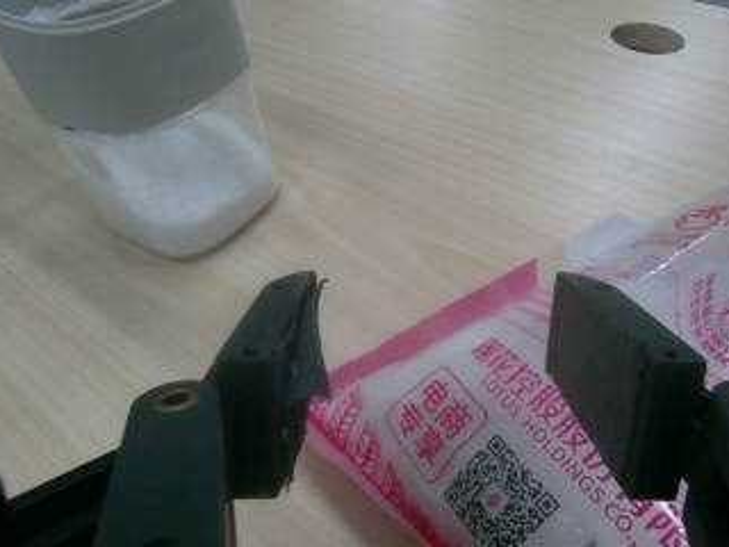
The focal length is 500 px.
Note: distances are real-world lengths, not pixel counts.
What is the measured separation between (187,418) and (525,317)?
0.104 meters

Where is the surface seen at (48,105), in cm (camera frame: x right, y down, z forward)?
(-10.7, -5.7, 17.2)

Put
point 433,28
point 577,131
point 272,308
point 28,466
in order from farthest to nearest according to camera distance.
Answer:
1. point 433,28
2. point 577,131
3. point 28,466
4. point 272,308

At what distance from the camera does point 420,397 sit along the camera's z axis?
13.2 centimetres

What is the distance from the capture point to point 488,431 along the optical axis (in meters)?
0.117

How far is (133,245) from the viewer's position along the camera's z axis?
9.21 inches

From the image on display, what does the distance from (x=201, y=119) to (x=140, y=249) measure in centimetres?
7.7

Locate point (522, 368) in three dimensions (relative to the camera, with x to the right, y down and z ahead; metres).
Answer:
(0.041, 0.024, 0.125)

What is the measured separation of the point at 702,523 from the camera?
6.1cm

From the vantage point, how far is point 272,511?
6.06 inches

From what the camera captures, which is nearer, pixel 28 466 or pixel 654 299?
pixel 654 299

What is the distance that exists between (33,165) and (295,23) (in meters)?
0.209

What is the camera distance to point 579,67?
0.316 meters

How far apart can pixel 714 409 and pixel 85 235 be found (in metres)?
0.254

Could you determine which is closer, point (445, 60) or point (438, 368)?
point (438, 368)

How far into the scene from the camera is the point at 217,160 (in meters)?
0.204

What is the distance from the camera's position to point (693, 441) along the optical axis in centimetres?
6.5

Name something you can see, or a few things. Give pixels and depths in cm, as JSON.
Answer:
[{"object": "pink bag", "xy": [522, 404], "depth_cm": 11.7}]
